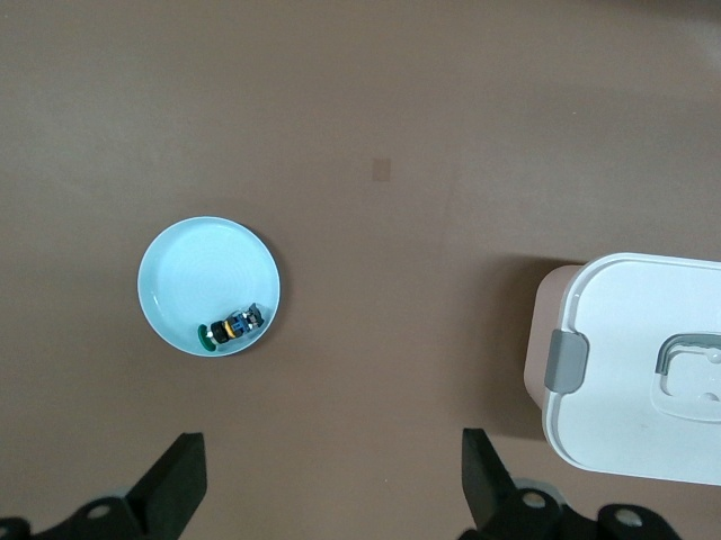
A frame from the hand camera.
Query: Please tell me the depth of the spot at (587, 322) as seen from the camera.
a) 2.918 m
b) 1.561 m
c) 0.446 m
d) 0.835 m
Result: c)
Query: Please tell me the depth of the spot at (14, 312) as seen from the camera.
a) 0.861 m
b) 0.583 m
Result: b)
Query: Please tell me the depth of the spot at (65, 145) as seen from the camera.
a) 0.199 m
b) 0.563 m
c) 0.334 m
d) 0.947 m
Result: b)
Query: Please tell me the depth of the spot at (642, 512) as seen from the camera.
a) 0.095 m
b) 0.049 m
Result: a)
Query: Please tell me the depth of the spot at (607, 416) as seen from the camera.
a) 0.900 m
b) 0.454 m
Result: b)
Query: Please tell me the depth of the spot at (239, 51) as seen from the camera.
a) 0.367 m
b) 0.555 m
Result: b)
